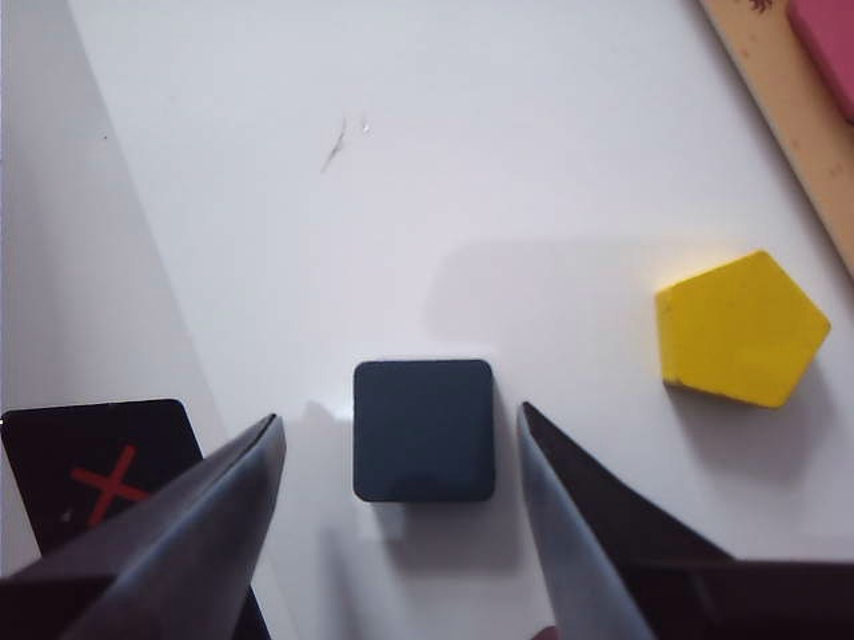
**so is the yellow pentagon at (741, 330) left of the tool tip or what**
no

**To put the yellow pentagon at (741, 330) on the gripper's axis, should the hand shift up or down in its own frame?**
up

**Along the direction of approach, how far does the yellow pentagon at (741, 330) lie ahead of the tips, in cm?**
0.6 cm

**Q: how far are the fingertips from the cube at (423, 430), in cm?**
0.6 cm

